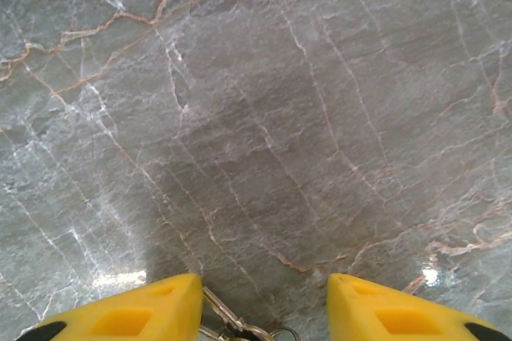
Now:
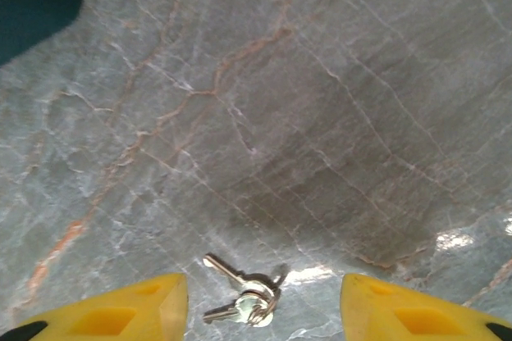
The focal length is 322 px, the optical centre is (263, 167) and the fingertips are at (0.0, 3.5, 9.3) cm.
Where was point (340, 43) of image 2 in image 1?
[316, 14]
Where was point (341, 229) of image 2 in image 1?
[265, 222]
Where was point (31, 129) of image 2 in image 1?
out of view
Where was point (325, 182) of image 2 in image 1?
[260, 165]
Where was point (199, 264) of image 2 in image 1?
[75, 237]
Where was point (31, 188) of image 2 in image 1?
out of view
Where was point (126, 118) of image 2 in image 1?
[12, 17]
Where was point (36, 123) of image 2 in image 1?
out of view
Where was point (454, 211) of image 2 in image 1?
[382, 222]
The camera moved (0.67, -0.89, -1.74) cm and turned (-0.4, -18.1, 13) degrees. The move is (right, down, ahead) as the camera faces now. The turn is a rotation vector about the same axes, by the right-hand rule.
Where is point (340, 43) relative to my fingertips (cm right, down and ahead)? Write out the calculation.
Match in image 1: (316, 14)
Lens distortion: small
Without the rotation = (316, 14) rotated by (0.4, 18.1, -13) degrees = (388, -24)
Shift in y = -24 - 43 = -67 px
Pixels from centre = -24 - 167 = -191 px
Depth = (focal length · move down - pixels from centre · move ahead) / shift = (322 · (-0.89) - (-191) · (-1.74)) / (-67) = (-286.58 - 332.34) / (-67) = -618.92 / (-67) = 9.2 cm
Right of the camera = (x - centre x) · depth / focal length = (340 - 263) · 9.2 / 322 = 2.2 cm
Down from the camera = (y - centre y) · depth / focal length = (43 - 167) · 9.2 / 322 = -3.5 cm
Offset = (right, down, depth) - fingertips = (2.2, -3.5, 9.2) - (0.0, 3.5, 9.3) = (2.2, -7.0, -0.1) cm
Between the fingers? no
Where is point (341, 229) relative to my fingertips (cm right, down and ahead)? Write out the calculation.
Match in image 1: (265, 222)
Lens distortion: small
Without the rotation = (265, 222) rotated by (0.4, 18.1, -13) degrees = (383, 209)
Shift in x = 383 - 341 = 42 px
Pixels from centre = 383 - 263 = 120 px
Depth = (focal length · move right - pixels from centre · move ahead) / shift = (322 · 0.67 - 120 · (-1.74)) / 42 = (215.74 - (-208.8)) / 42 = 424.54 / 42 = 10.1 cm
Right of the camera = (x - centre x) · depth / focal length = (341 - 263) · 10.1 / 322 = 2.4 cm
Down from the camera = (y - centre y) · depth / focal length = (229 - 167) · 10.1 / 322 = 1.9 cm
Offset = (right, down, depth) - fingertips = (2.4, 1.9, 10.1) - (0.0, 3.5, 9.3) = (2.4, -1.6, 0.8) cm
Between the fingers? maybe
